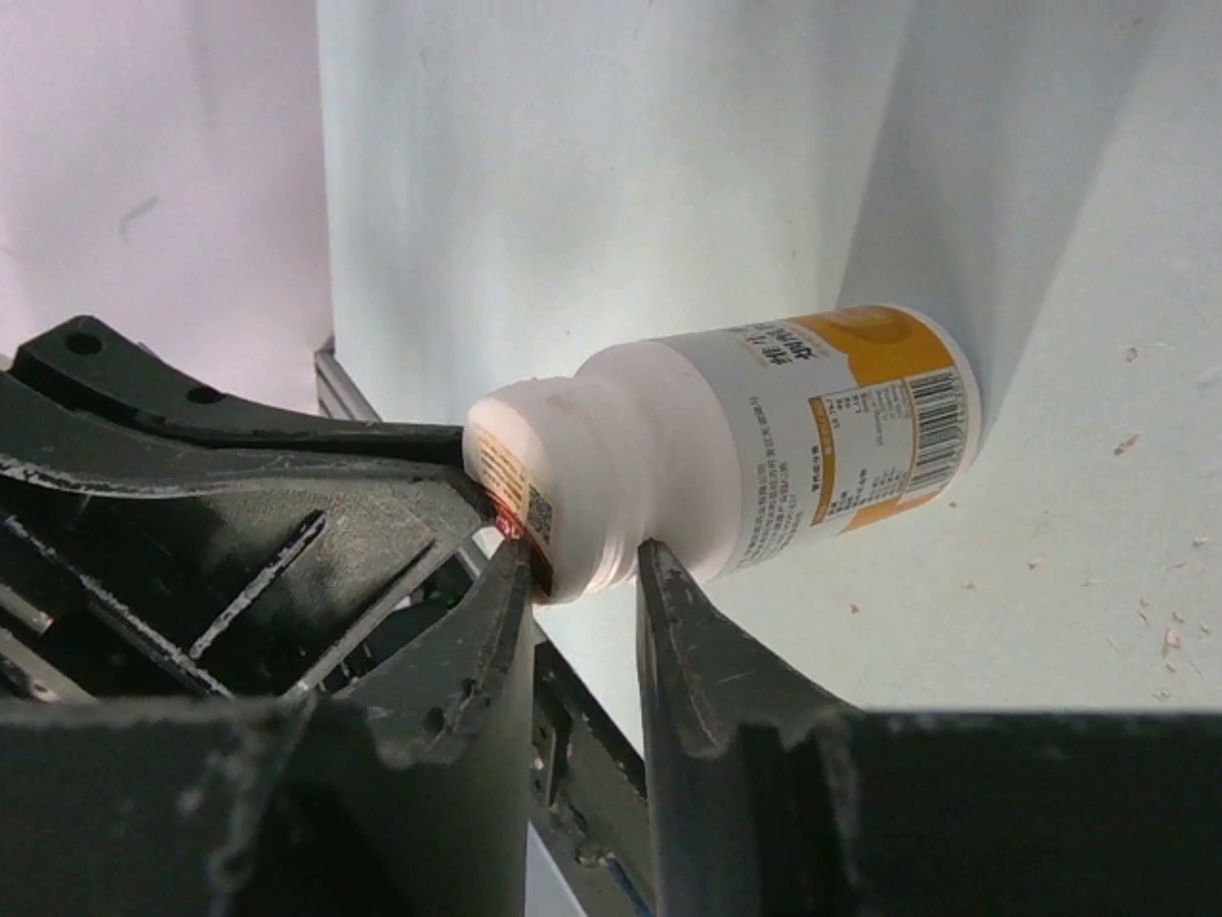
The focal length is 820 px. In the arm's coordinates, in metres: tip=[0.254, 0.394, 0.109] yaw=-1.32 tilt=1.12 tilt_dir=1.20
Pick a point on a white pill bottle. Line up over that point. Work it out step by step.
White pill bottle: at (737, 440)
Spot straight below the gripper: (932, 469)
Gap right in the image ≈ 0.012 m, after correcting for the viewing angle (in raw pixels, the point is left of the landing spot)
Gap up in the image ≈ 0.022 m
Image right, in the arm's axes = (cos(yaw), sin(yaw)) = (cos(-1.32), sin(-1.32)) = (0.248, -0.969)
Image up, in the arm's axes = (-sin(yaw), cos(yaw)) = (0.969, 0.248)
Move = gap right × image right + gap up × image up = 0.012 × (0.248, -0.969) + 0.022 × (0.969, 0.248) = (0.024, -0.006) m
Target = tip + move = (0.254, 0.394) + (0.024, -0.006) = (0.278, 0.388) m
Length of the move = √(0.024² + (-0.006)²) = 0.025 m
Lined up to begin with (within 0.02 m)? 0.025 ≥ 0.02, so no
